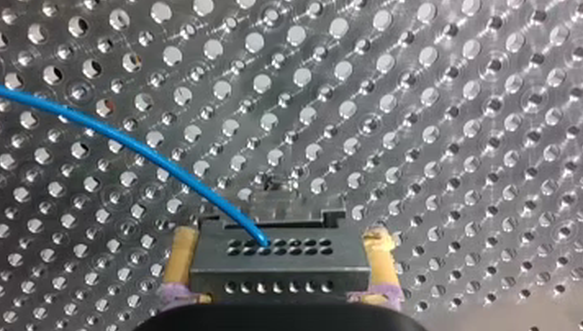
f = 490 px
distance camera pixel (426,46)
23.5 centimetres
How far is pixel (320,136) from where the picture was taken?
25.2 centimetres
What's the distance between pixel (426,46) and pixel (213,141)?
11.3 centimetres
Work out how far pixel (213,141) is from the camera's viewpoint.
25.1 centimetres
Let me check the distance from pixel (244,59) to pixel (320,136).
5.4 centimetres
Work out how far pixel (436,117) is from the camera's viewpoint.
25.0 centimetres
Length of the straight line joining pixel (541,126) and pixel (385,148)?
7.8 centimetres
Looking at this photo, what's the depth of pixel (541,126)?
25.5 centimetres
